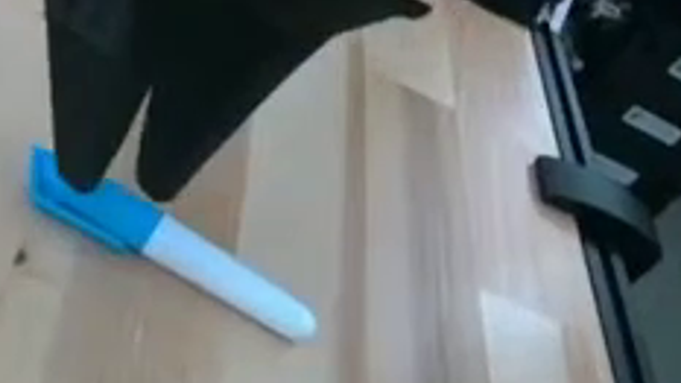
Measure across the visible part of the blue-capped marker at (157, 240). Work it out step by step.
Physical span ≈ 8.6 cm
Opposite edges: (29, 170), (314, 326)
Apparent span = √((314 - 29)² + (326 - 170)²) = 325 px
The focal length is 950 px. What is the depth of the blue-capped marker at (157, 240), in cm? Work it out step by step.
Depth = focal length · physical span / apparent span = 950 · 8.6 / 325 = 25.1 cm
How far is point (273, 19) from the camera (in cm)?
21.3
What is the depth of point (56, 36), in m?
0.20
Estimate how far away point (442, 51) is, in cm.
41.2
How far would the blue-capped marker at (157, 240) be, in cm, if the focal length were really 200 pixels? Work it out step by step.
Depth = focal length · physical span / apparent span = 200 · 8.6 / 325 = 5.3 cm
